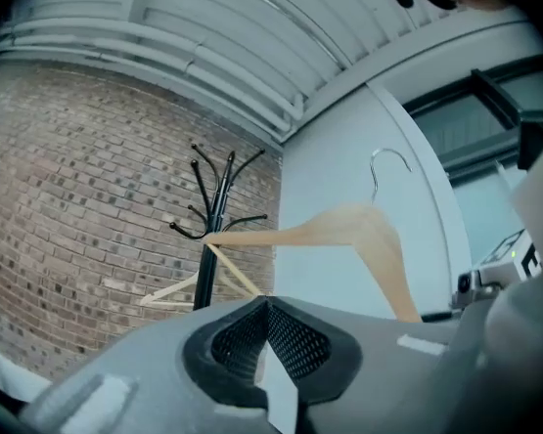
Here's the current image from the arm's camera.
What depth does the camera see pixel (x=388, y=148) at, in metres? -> about 0.691 m
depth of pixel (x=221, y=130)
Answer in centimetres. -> about 111.2 cm
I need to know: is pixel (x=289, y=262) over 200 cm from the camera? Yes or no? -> no
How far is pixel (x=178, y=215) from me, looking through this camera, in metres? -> about 0.749 m
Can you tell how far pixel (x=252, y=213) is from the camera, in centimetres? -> about 109.4 cm
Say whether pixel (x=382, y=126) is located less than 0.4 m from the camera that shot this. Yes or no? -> no
